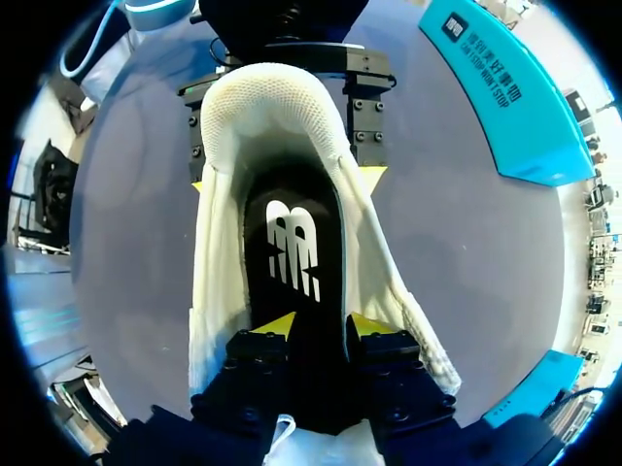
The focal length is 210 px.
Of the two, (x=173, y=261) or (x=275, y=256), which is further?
(x=173, y=261)

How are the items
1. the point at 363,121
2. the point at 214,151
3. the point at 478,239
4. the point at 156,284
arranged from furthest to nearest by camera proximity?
the point at 478,239
the point at 156,284
the point at 363,121
the point at 214,151

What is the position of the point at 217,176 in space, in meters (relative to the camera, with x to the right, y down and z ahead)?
(-0.043, -0.025, 0.071)

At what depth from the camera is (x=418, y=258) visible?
0.168m

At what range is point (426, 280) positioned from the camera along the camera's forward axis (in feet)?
0.550

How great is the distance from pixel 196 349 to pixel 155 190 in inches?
6.65

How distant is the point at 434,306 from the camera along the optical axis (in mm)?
167

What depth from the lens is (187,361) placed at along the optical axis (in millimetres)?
138

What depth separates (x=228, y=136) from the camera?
6.0 cm

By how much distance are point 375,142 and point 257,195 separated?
77 mm

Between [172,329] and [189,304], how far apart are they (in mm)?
38

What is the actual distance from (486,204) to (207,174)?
26.3cm

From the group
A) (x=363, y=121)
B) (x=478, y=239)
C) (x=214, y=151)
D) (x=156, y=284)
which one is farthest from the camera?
(x=478, y=239)

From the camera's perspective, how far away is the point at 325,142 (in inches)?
2.59

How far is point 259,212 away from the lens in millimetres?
112

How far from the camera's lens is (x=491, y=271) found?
0.179 meters

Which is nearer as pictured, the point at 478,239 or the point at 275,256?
the point at 275,256

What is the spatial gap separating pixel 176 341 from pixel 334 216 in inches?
7.28

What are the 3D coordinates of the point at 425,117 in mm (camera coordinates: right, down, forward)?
(113, -136, 181)

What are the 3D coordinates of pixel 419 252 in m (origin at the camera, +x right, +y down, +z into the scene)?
(0.084, 0.013, 0.168)

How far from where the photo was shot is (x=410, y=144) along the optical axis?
0.574ft

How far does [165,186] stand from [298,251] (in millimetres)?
152

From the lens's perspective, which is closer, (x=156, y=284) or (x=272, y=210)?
(x=272, y=210)
